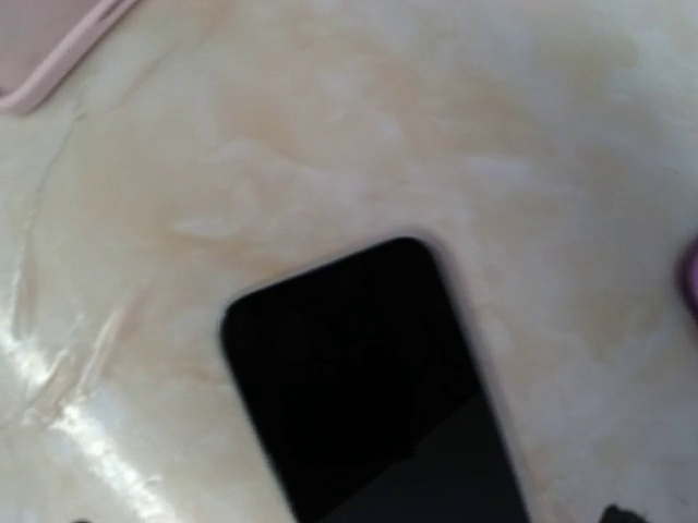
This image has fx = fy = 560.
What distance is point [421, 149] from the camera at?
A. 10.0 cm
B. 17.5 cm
B

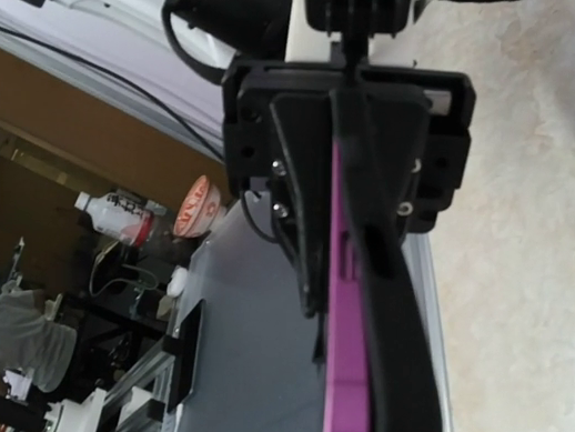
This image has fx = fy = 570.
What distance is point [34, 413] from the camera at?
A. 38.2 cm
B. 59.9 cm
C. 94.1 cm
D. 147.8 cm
C

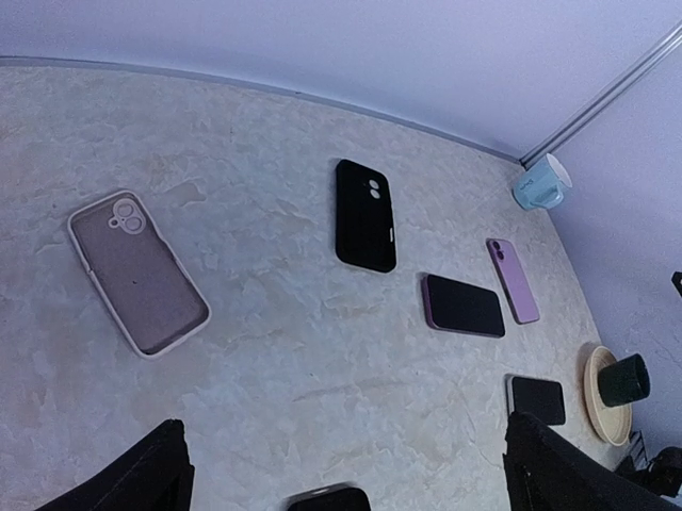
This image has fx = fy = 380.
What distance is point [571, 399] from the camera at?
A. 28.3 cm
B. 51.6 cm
B

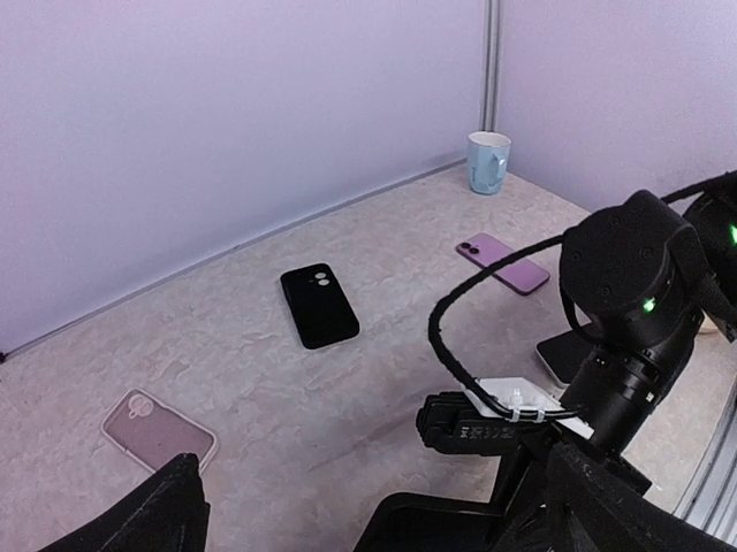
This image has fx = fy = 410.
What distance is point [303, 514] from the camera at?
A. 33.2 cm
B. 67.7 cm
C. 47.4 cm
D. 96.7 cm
A

